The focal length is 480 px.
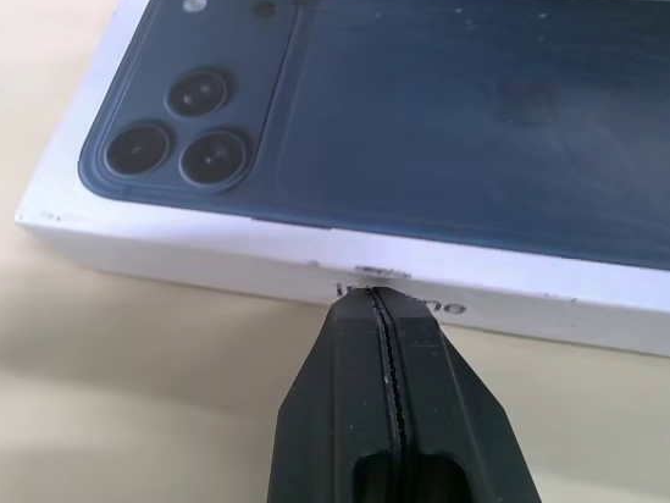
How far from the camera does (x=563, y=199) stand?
0.092 meters

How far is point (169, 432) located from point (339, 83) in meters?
0.089

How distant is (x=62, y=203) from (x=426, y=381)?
0.288 feet

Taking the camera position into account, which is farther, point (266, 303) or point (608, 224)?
point (266, 303)

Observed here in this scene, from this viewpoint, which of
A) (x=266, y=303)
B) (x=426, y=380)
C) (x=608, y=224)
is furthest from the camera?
(x=266, y=303)

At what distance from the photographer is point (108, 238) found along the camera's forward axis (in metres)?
0.103

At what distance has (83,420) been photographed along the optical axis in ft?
0.373

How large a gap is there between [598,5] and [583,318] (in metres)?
0.075

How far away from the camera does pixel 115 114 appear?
0.111 meters

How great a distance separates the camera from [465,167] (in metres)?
0.096

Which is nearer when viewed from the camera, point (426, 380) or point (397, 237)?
point (426, 380)

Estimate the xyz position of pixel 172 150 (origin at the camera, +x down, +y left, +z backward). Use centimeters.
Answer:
(-2.2, 3.6, -10.6)

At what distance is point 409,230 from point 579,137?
1.64 inches

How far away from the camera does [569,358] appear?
0.112 meters

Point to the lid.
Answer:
(426, 99)

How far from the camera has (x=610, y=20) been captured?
112 millimetres

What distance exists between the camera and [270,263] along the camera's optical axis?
0.095 metres

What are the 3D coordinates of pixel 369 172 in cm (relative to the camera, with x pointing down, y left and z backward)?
(-1.6, -0.7, -9.7)
